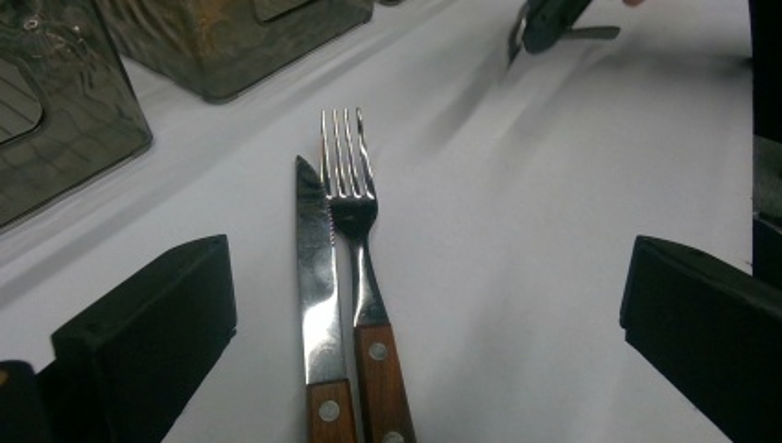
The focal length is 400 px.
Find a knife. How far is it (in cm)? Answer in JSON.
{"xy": [329, 401], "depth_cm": 11.9}
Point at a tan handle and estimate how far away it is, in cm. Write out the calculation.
Pixel: (380, 383)
Opposite edges: (361, 388), (403, 381)
Size in pixels = √((403 − 361)² + (388 − 381)²) = 43 px
Real size ≈ 1.3 cm
Depth = focal length × real size / size in pixels = 400 × 1.3 / 43 = 12.1 cm
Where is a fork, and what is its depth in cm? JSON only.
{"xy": [345, 170], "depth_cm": 19.4}
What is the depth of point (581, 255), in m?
0.18
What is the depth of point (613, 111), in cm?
25.5
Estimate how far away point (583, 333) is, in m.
0.15
